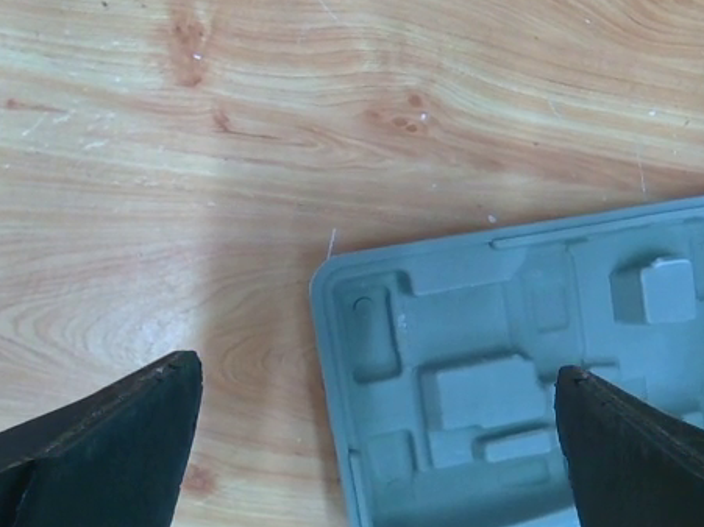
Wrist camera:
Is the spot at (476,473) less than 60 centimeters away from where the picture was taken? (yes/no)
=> yes
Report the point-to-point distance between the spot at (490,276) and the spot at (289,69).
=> approximately 11 centimeters
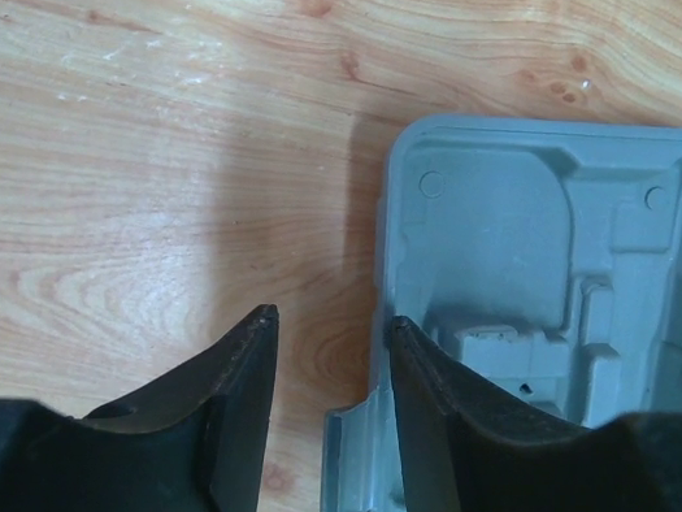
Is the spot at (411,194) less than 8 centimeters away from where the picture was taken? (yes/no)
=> no
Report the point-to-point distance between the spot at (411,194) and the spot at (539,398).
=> approximately 8 centimeters
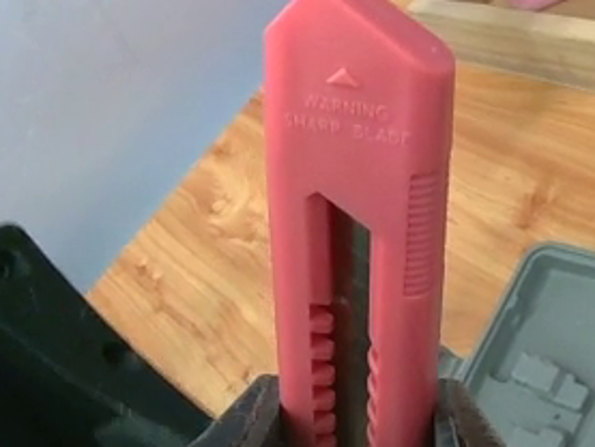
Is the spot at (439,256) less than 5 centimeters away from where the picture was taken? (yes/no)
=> no
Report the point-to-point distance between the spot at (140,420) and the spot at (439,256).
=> approximately 10 centimeters
